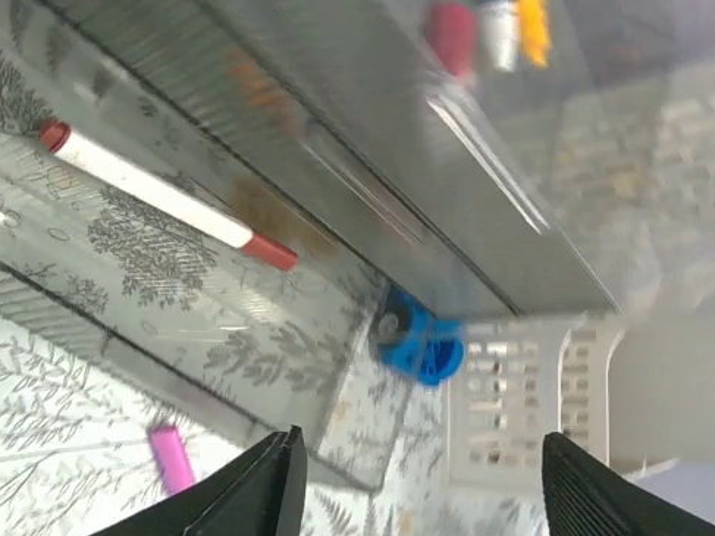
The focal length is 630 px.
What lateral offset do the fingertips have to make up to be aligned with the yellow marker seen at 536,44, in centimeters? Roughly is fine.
From here, 5 cm right.
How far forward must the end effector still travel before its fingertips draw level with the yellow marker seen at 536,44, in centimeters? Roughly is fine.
Roughly 23 cm ahead of the tips.
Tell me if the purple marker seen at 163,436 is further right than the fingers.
No.
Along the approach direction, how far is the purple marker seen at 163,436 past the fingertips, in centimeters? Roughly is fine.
It's 7 cm.
